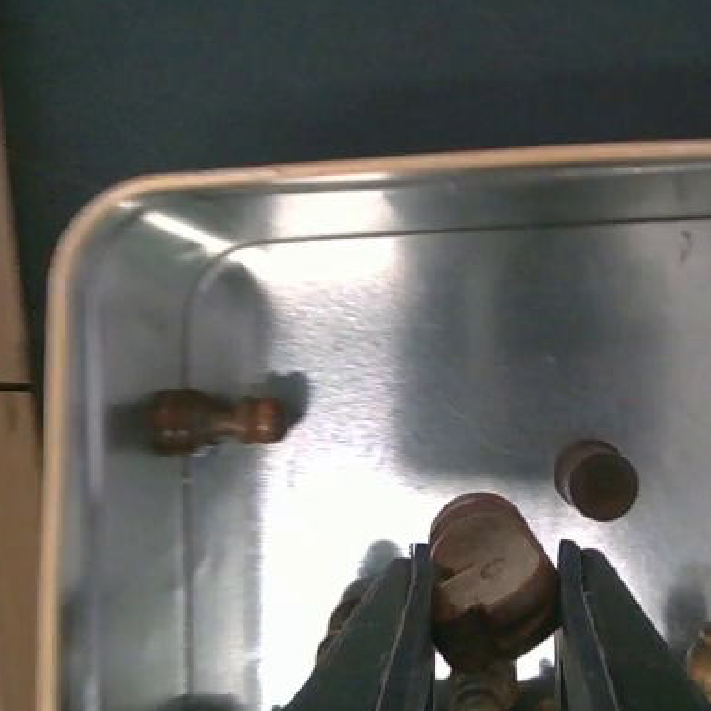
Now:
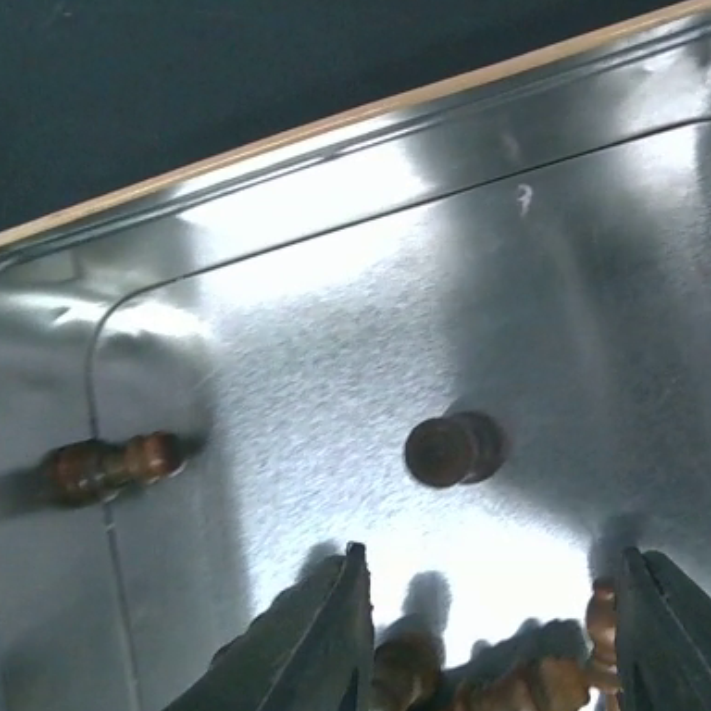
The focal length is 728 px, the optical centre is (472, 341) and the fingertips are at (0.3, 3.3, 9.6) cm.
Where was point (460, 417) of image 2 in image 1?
[598, 444]
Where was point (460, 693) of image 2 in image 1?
out of view
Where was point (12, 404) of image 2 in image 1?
[127, 338]
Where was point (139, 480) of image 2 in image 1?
[237, 441]
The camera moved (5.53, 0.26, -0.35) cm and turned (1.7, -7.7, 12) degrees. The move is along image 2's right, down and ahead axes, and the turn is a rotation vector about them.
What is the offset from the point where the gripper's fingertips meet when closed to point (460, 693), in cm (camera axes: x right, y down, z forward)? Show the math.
Same point in image 1: out of view, so can't triangulate
Estimated depth ≈ 15.3 cm
Right of the camera = (x - centre x) * depth / focal length = (460 - 472) * 15.3 / 728 = -0.3 cm
Down from the camera = (y - centre y) * depth / focal length = (693 - 341) * 15.3 / 728 = 7.4 cm
From the fingertips = (right, down, depth) - fingertips = (-0.3, 7.4, 15.3) - (0.3, 3.3, 9.6) = (-0.6, 4.1, 5.7) cm
Would the fingertips close on that exact spot? no
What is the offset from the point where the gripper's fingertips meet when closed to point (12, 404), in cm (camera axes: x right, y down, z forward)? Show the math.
Same point in image 1: (127, 338)
Lens distortion: small
Without the rotation = (127, 338) rotated by (-1.7, 7.7, -12) degrees = (248, 417)
Shift in x = 248 - 12 = 236 px
Pixels from centre = 248 - 472 = -224 px
Depth = (focal length * move right - pixels from centre * move ahead) / shift = (728 * 5.53 - (-224) * (-0.35)) / 236 = (4025.84 - 78.4) / 236 = 3947.44 / 236 = 16.7 cm
Right of the camera ≈ -10.7 cm
Down from the camera ≈ 1.5 cm
From the fingertips = (right, down, depth) - fingertips = (-10.7, 1.5, 16.7) - (0.3, 3.3, 9.6) = (-11.0, -1.8, 7.1) cm
Would the fingertips close on that exact spot? no
